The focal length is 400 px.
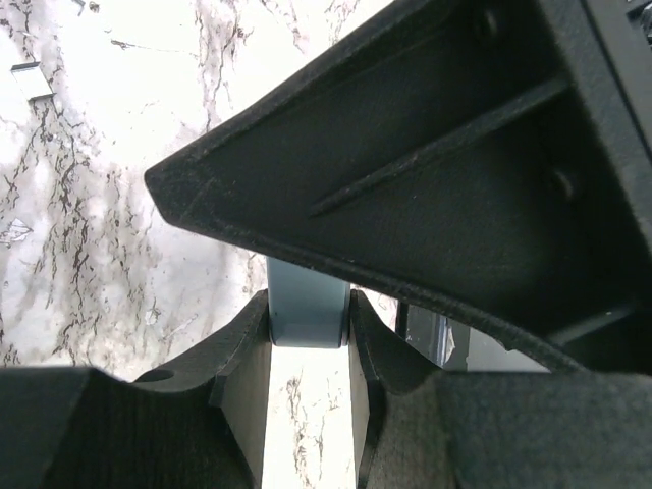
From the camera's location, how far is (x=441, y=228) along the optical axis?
78 millimetres

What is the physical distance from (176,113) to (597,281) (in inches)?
7.98

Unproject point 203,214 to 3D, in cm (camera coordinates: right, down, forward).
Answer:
(-2.7, -0.7, 8.4)

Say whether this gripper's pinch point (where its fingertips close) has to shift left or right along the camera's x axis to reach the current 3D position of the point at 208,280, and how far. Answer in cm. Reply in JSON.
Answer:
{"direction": "left", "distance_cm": 6.1}

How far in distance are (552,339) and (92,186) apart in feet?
0.62

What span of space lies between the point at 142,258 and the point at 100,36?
4.13 inches

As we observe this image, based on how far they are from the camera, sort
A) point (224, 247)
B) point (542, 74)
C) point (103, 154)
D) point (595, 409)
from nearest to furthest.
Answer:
point (595, 409), point (542, 74), point (103, 154), point (224, 247)

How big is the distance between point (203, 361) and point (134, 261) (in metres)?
0.13

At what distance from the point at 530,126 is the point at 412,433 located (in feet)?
0.20

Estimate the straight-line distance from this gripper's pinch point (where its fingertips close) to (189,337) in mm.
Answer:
102

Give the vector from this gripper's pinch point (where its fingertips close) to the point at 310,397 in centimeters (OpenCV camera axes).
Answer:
(-0.7, 8.6, 13.3)

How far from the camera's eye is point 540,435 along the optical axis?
0.101 ft

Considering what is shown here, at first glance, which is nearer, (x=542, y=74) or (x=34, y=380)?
(x=34, y=380)

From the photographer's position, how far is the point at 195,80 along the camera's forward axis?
8.50 inches

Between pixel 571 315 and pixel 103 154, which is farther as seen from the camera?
pixel 103 154

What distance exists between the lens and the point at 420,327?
15.16 inches

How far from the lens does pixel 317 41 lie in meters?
0.28

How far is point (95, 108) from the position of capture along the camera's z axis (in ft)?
0.60

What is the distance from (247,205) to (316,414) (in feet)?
0.79

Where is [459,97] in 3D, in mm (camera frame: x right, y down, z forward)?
(24, -28, 74)

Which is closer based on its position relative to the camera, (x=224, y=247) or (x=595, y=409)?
(x=595, y=409)

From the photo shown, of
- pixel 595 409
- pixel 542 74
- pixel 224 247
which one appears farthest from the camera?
pixel 224 247

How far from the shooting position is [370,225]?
0.08 m

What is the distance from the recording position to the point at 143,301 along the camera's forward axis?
199 millimetres

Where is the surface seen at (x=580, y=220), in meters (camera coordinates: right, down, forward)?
(0.046, -0.005, 0.073)

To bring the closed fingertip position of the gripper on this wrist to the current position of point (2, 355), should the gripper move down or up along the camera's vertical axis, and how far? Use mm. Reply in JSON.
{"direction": "down", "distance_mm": 24}

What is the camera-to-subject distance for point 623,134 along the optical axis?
2.32 inches
